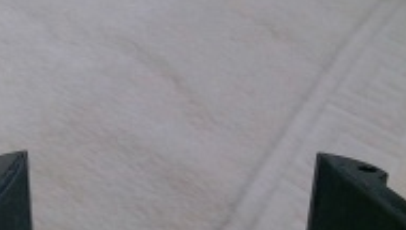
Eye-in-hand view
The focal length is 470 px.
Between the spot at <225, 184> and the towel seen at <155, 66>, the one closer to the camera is the spot at <225, 184>.
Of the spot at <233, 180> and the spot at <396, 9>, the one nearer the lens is the spot at <233, 180>.
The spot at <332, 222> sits 10 cm from the camera.
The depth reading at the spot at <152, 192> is 16 cm.
